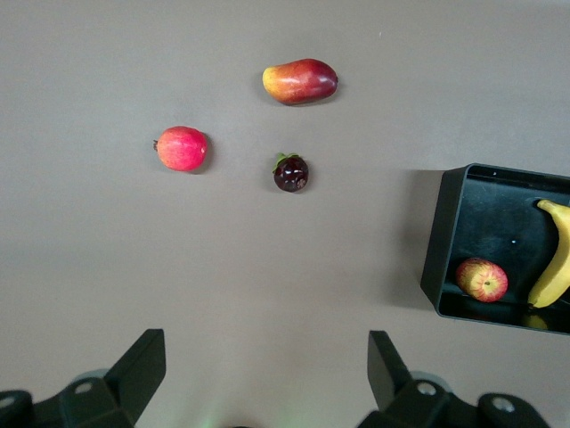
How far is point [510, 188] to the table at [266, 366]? 55.6 cm
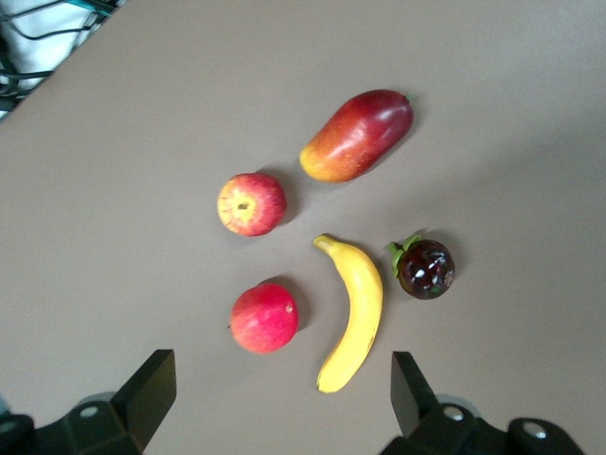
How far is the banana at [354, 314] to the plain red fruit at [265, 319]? 9.7 cm
